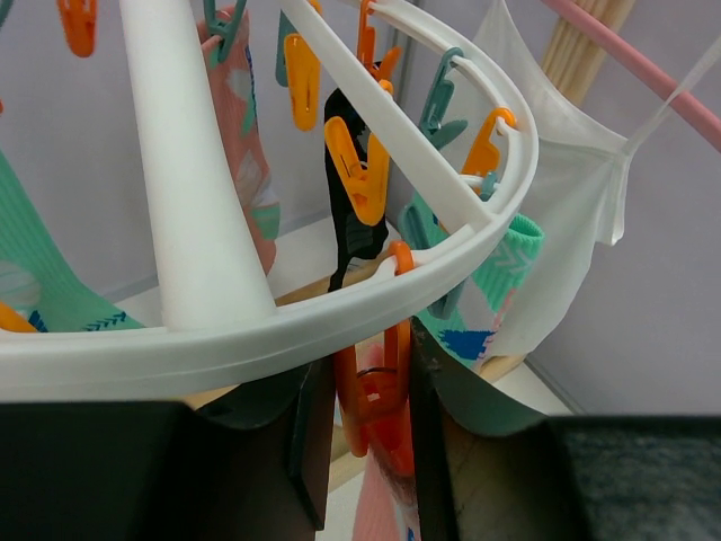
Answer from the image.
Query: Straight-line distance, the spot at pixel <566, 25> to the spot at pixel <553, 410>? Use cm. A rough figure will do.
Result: The distance is about 46 centimetres.
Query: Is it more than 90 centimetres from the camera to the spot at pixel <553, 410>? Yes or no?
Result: no
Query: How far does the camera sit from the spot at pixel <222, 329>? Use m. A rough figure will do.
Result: The depth is 0.09 metres.
